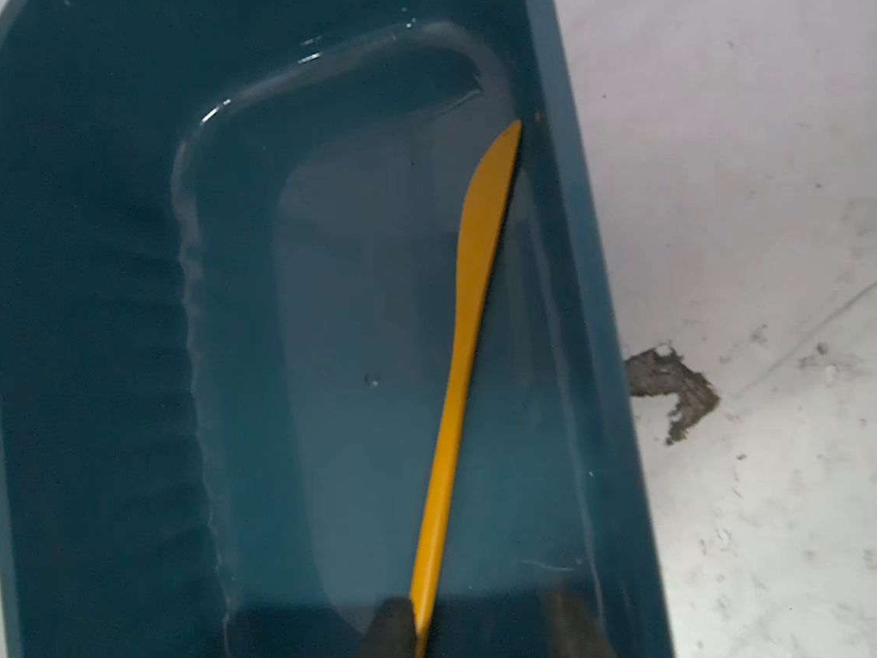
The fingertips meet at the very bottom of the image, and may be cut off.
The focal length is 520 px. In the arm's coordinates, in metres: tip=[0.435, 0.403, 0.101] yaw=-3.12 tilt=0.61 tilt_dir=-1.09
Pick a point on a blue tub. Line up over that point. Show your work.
Blue tub: at (261, 65)
Spot straight below the gripper: (540, 512)
Offset right in the picture: about -0.093 m
Offset up in the picture: about 0.141 m
Picture right, in the arm's axes = (cos(yaw), sin(yaw)) = (cos(-3.12), sin(-3.12)) = (-1.000, -0.022)
Picture up, in the arm's axes = (-sin(yaw), cos(yaw)) = (0.022, -1.000)
Move = offset right * picture right + offset up * picture up = -0.093 * (-1.000, -0.022) + 0.141 * (0.022, -1.000) = (0.096, -0.139) m
New position = tip + move = (0.435, 0.403) + (0.096, -0.139) = (0.531, 0.264) m
Distance to move = sqrt(0.096^2 + (-0.139)^2) = 0.169 m
Lined up to begin with (within 0.02 m)? 0.169 >= 0.02, so no
